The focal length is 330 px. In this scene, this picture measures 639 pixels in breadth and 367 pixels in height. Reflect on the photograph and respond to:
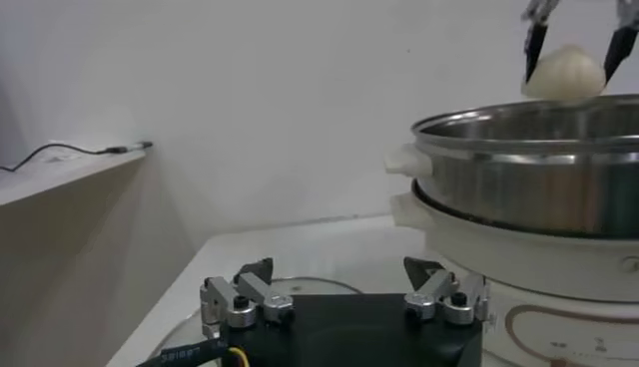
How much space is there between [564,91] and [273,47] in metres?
0.484

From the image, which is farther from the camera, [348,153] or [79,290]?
[79,290]

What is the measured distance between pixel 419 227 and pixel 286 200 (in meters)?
0.412

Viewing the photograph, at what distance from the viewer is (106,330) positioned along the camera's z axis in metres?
0.832

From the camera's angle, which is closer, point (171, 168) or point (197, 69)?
point (197, 69)

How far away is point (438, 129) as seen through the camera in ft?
1.382

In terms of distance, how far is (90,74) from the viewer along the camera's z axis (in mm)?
658

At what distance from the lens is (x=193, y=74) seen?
0.649 metres

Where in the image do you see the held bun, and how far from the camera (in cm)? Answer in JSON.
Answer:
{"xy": [564, 72], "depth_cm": 33.8}

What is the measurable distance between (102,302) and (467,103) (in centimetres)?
96.3

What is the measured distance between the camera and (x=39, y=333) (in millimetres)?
842

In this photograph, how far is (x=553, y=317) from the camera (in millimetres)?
263

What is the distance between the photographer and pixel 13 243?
30.27 inches

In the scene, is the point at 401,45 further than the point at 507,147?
Yes

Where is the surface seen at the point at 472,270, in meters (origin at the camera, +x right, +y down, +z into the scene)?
(0.142, 0.079, 0.308)

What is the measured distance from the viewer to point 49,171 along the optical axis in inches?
21.66

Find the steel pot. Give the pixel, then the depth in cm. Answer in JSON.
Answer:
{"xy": [539, 180], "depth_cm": 23.8}

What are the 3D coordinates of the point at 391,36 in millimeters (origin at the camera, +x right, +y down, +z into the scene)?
(130, -283, 615)

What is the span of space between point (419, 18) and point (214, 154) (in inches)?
19.06
